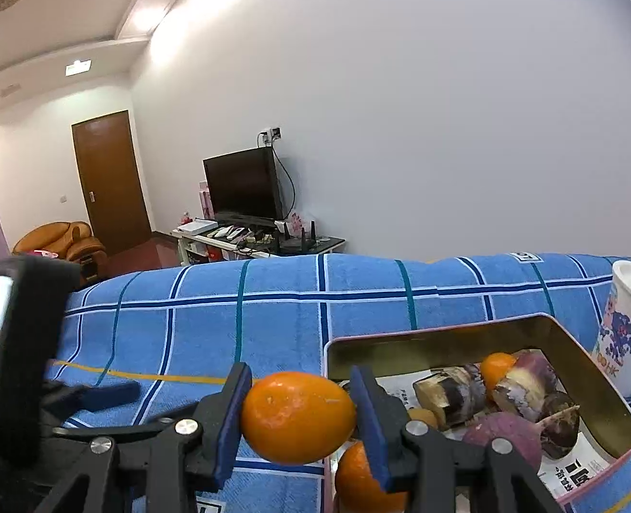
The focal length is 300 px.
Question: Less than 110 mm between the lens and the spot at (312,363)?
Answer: no

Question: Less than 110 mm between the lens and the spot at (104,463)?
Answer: yes

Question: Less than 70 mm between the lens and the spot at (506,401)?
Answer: no

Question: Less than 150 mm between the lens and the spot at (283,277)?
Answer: no

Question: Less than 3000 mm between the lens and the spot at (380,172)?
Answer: yes

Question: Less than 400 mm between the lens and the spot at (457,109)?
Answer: no

